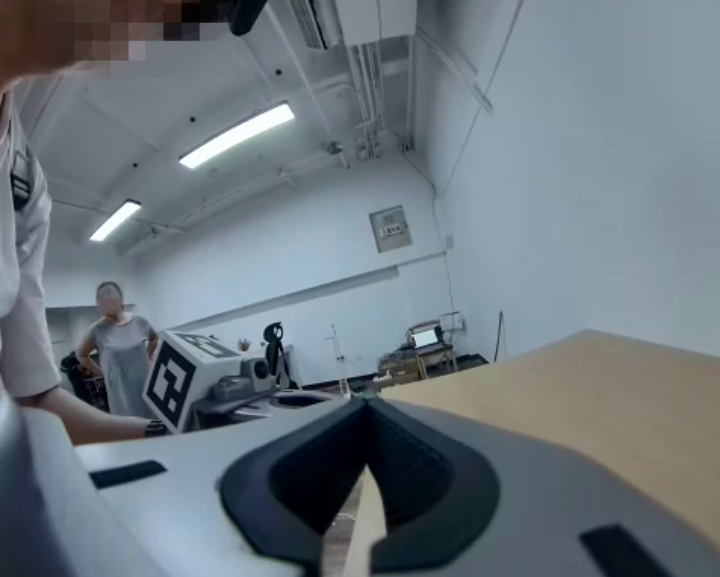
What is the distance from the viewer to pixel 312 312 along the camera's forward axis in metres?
3.126

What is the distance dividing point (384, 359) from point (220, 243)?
301.3cm

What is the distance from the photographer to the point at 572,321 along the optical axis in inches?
35.17

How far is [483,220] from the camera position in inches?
65.03

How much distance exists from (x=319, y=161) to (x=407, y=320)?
2.392 meters

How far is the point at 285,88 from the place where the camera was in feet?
5.798

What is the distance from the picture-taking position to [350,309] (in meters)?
3.046

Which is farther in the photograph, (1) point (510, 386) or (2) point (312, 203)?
(2) point (312, 203)

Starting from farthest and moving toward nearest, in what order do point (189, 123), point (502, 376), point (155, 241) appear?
point (155, 241)
point (189, 123)
point (502, 376)

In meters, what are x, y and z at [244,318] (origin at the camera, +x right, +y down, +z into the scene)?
(-1.780, 0.461, 3.287)

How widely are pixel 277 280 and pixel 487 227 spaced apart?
8.724 ft

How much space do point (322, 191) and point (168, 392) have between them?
3.184 m

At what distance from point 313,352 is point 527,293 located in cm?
269.8

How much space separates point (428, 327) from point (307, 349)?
1.713 metres

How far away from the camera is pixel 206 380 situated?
147mm

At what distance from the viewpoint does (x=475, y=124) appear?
1.256m

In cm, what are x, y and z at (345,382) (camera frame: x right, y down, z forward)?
(-19.7, 127.0, 295.3)

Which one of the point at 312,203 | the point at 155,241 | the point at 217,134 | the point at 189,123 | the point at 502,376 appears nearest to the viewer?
the point at 502,376

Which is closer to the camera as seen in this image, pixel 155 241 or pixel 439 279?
pixel 439 279

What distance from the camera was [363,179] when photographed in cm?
289.2

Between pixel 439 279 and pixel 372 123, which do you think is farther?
pixel 439 279

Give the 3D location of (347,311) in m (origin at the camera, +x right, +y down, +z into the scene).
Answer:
(-0.173, 0.306, 3.053)

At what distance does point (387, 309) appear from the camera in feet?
9.746
